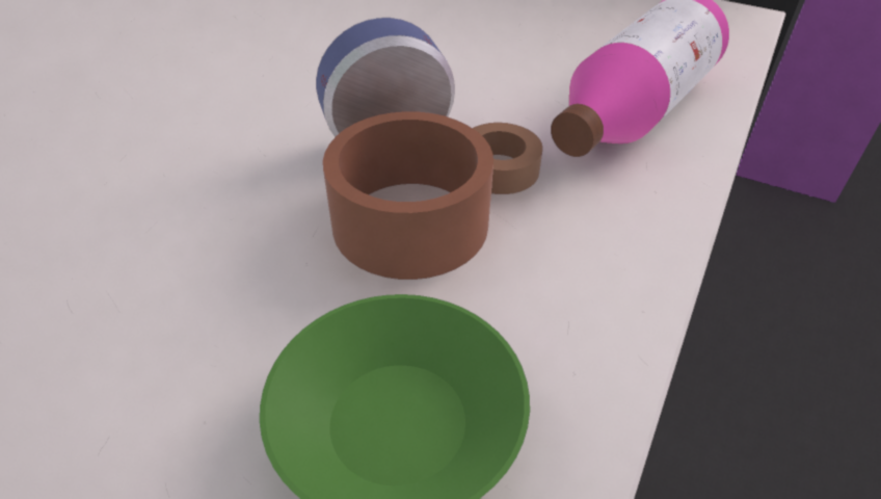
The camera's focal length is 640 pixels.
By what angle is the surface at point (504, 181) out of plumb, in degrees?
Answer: 0
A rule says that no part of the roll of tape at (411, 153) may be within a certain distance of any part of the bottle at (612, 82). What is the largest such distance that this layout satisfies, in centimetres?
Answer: 5.6
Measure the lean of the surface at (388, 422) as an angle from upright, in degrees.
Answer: 90
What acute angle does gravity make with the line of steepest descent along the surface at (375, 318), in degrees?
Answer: 47
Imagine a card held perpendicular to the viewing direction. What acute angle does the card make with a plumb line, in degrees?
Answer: 44
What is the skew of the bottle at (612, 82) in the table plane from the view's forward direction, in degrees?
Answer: 38
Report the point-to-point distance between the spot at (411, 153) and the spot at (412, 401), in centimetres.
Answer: 16.7
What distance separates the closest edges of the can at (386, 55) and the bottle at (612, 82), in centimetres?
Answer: 6.5
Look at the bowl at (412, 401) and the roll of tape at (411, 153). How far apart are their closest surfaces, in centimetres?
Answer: 3.6
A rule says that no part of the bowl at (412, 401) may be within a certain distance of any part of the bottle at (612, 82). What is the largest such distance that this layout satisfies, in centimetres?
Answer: 15.2
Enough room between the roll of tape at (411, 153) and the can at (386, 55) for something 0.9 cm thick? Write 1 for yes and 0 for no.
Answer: 1
